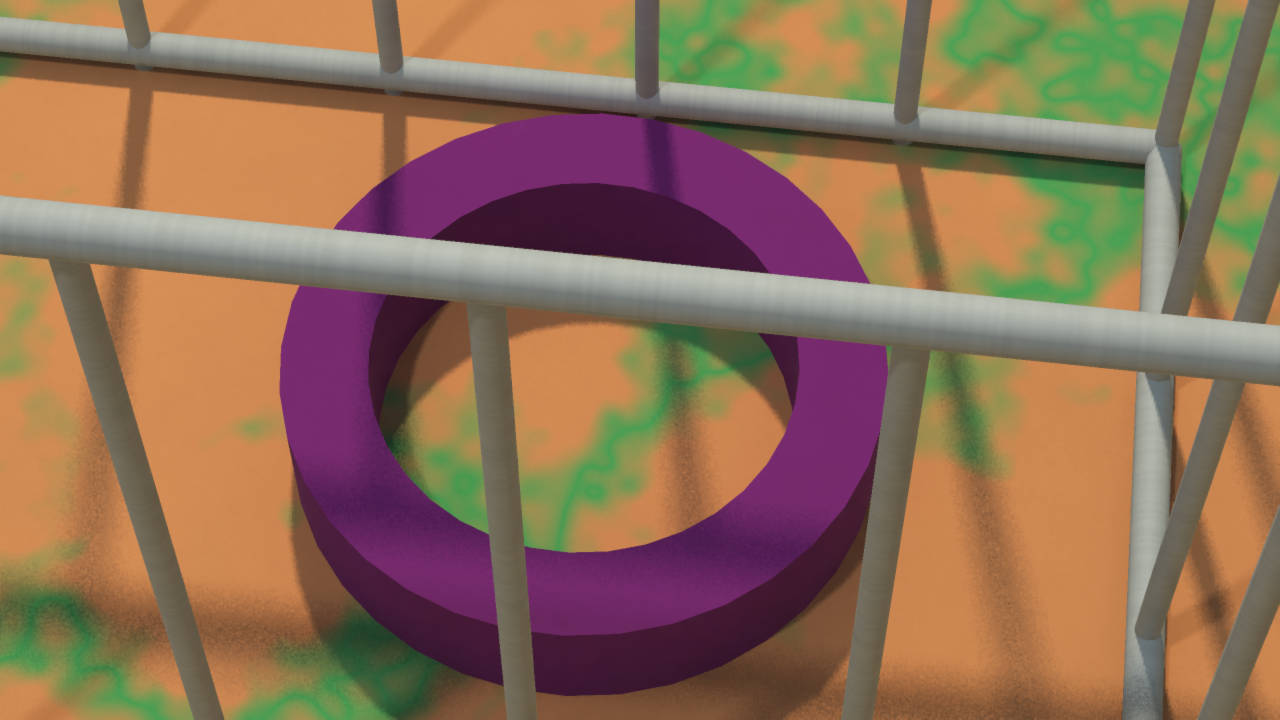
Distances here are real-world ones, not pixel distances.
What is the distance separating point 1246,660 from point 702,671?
0.455ft

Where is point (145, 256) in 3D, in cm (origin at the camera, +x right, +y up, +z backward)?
(-5.7, 1.2, -34.2)

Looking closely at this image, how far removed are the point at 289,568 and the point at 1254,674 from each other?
17.1 cm

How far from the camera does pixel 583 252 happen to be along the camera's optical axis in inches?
22.10

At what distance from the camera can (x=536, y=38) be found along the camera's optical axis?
58.9cm

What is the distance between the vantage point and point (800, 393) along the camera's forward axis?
20.41 inches

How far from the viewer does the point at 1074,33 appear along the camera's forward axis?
1.933ft

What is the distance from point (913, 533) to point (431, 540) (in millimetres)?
89

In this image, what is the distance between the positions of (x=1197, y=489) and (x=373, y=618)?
0.148 metres

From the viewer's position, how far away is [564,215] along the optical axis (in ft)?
1.806

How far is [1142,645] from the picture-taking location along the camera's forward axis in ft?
1.676

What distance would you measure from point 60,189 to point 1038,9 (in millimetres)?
196

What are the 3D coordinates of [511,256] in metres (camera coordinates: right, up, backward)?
(-0.015, 0.012, -0.340)

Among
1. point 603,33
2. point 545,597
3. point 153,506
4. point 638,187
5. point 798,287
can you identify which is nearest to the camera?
point 798,287

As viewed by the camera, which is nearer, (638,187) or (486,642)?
(486,642)

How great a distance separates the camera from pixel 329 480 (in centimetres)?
51.0

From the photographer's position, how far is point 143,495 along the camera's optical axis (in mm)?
397

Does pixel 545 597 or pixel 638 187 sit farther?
pixel 638 187

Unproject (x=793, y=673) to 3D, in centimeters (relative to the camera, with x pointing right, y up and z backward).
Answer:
(2.7, -5.5, -51.7)

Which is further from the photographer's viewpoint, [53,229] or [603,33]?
[603,33]

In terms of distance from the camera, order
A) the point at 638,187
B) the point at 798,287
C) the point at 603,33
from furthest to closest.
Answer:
1. the point at 603,33
2. the point at 638,187
3. the point at 798,287

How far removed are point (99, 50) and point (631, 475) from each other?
0.455ft

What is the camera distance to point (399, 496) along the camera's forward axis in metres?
0.508
